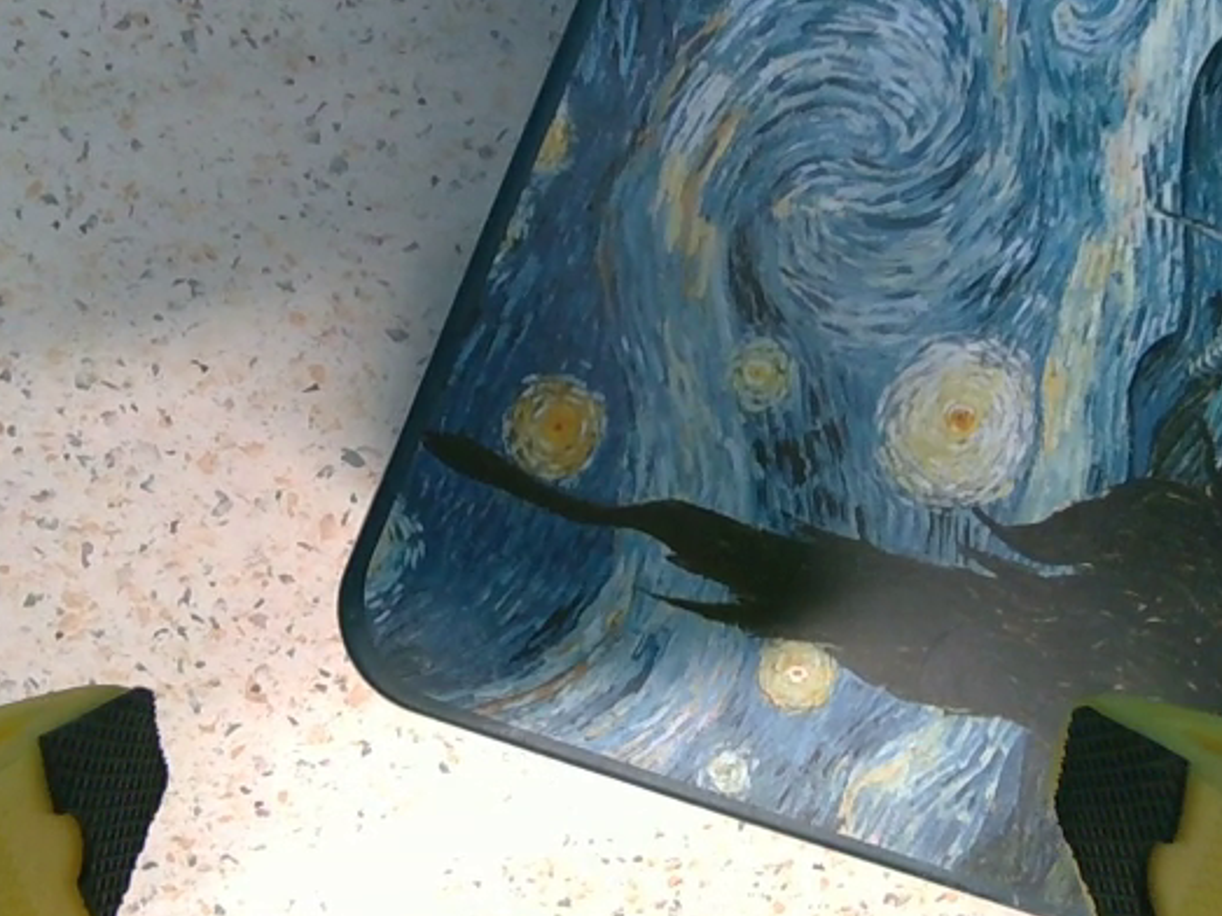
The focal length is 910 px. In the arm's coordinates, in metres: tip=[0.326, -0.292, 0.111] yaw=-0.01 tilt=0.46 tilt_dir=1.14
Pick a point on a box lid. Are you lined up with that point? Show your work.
Box lid: pixel (891, 311)
Spot straight below the gripper: (562, 659)
Offset right in the picture ≈ 0.044 m
Offset up in the picture ≈ 0.044 m
Picture right, in the arm's axes = (cos(yaw), sin(yaw)) = (cos(-0.01), sin(-0.01)) = (1.000, -0.010)
Picture up, in the arm's axes = (-sin(yaw), cos(yaw)) = (0.010, 1.000)
Move = offset right × picture right + offset up × picture up = 0.044 × (1.000, -0.010) + 0.044 × (0.010, 1.000) = (0.044, 0.044) m
Goal = tip + move = (0.326, -0.292) + (0.044, 0.044) = (0.370, -0.248) m
Distance to move = √(0.044² + 0.044²) = 0.062 m
Lined up (within 0.02 m)? 0.062 ≥ 0.02, so no
